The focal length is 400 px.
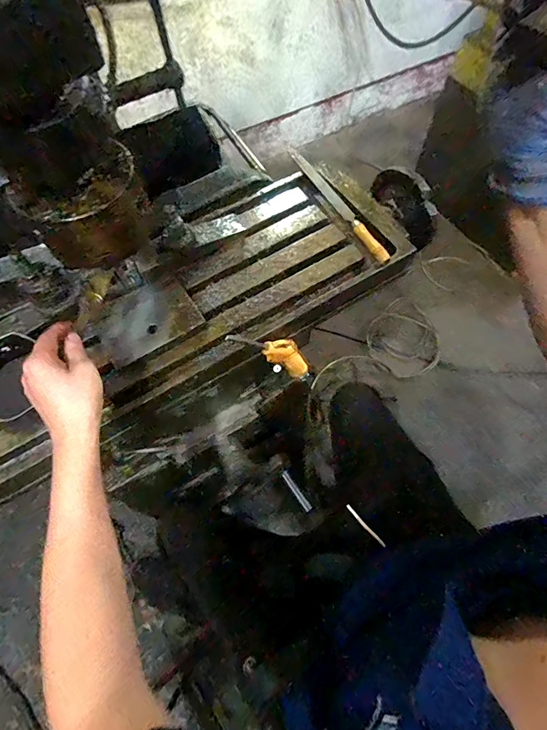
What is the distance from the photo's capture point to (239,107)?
5.499ft

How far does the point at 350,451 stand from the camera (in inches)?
27.29

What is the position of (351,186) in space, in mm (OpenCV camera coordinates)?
(131, -298, 652)

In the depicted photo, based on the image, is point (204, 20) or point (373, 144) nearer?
point (204, 20)

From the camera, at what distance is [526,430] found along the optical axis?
1.365 metres

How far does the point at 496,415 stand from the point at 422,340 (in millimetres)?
365

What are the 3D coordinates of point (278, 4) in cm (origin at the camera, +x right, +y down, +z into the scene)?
(1.8, -134.1, 143.2)

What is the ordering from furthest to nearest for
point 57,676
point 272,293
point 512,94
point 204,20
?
point 204,20
point 272,293
point 57,676
point 512,94

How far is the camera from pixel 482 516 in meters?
1.261

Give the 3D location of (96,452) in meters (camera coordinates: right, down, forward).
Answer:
(-0.161, 0.079, 0.362)

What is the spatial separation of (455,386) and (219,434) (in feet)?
3.618

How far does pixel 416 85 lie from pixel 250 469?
2.428 m

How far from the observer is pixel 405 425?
1.379 metres

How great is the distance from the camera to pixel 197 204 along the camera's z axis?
616 millimetres

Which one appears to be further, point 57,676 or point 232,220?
point 232,220

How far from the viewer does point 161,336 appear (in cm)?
52.7

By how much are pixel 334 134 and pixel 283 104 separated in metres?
0.367

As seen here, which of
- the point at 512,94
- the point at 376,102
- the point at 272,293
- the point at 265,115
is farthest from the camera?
the point at 376,102

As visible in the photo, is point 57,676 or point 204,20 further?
point 204,20

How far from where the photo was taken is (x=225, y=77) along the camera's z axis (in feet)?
5.105

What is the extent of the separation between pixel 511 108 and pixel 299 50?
5.950 ft

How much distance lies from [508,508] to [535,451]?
236 millimetres

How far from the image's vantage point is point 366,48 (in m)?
1.763
